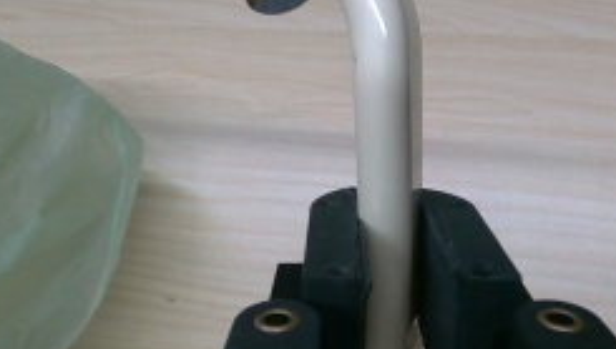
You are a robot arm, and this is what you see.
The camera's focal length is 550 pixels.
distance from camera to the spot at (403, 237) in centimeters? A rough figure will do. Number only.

9

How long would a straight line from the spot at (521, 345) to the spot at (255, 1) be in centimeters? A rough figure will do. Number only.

35

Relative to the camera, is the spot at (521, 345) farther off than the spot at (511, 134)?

no

